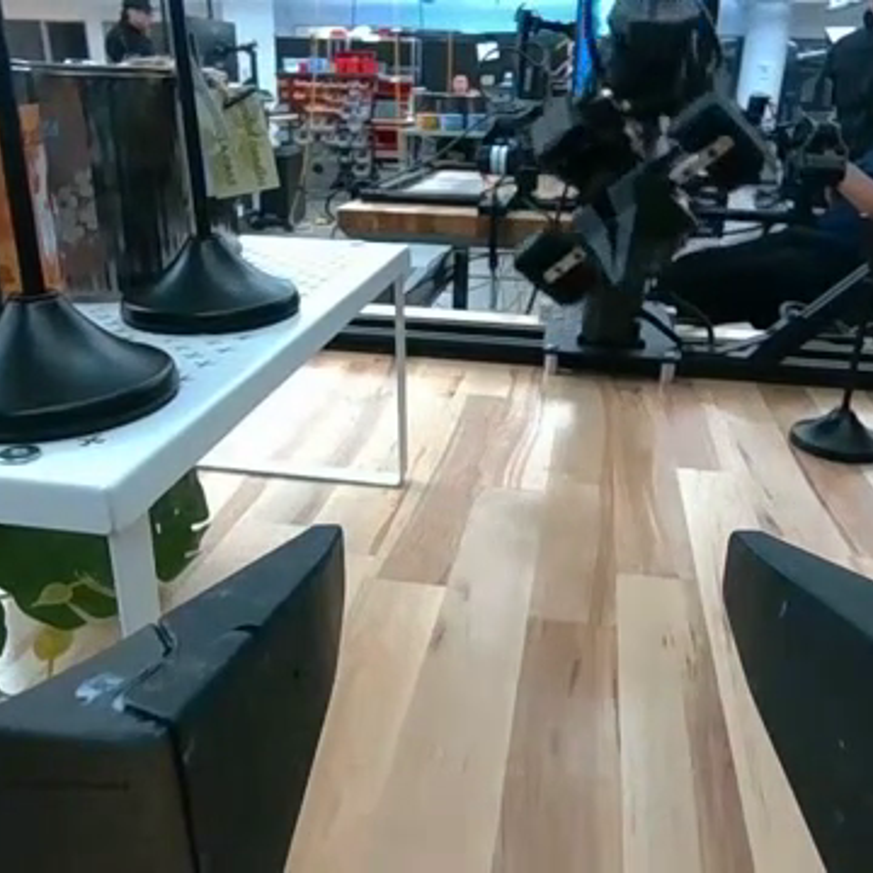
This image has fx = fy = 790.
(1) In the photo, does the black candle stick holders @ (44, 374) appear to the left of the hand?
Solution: yes
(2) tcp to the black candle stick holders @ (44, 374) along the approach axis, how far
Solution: about 11.4 cm
